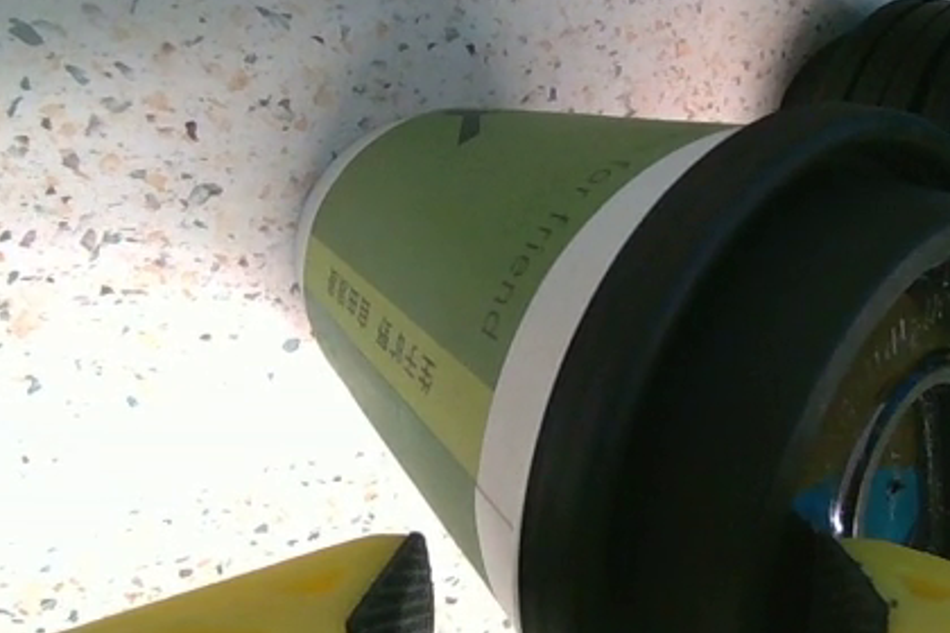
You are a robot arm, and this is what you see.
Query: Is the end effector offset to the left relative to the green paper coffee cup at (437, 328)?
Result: No
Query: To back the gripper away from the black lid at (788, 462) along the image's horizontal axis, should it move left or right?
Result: Left
